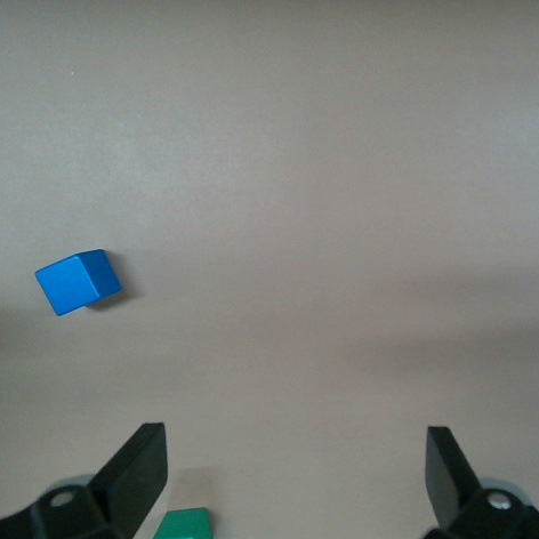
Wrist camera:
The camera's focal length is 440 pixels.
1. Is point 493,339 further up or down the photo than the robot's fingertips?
up
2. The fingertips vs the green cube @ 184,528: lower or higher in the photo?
higher
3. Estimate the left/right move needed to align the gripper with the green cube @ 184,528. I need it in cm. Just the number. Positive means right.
-15.2
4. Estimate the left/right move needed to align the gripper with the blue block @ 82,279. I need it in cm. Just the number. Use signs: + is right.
-22.9
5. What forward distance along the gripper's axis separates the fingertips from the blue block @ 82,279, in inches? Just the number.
10.8
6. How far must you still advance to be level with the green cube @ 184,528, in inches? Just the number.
12.1
